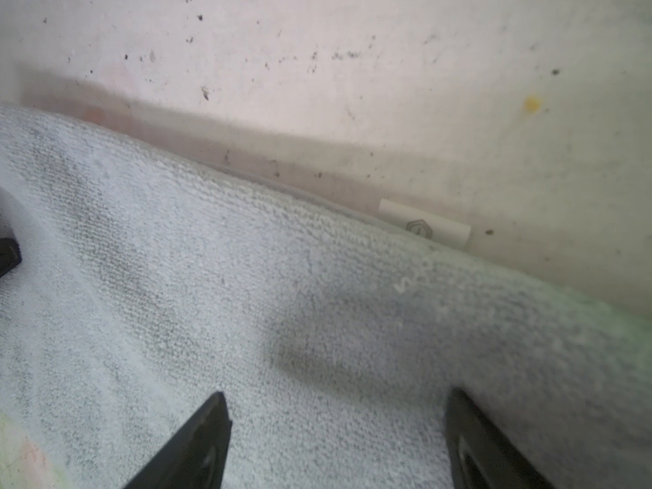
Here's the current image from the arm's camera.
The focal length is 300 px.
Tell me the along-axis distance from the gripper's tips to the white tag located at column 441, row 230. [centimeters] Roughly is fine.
3
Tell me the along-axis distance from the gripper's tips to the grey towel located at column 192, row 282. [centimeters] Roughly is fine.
4
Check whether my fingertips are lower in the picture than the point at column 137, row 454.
nope
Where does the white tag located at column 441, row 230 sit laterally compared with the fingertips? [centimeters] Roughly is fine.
right 4
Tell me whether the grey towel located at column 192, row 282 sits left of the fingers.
yep
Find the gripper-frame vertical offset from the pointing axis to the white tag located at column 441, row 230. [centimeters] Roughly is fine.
up 4
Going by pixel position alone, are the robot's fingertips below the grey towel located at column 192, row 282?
yep
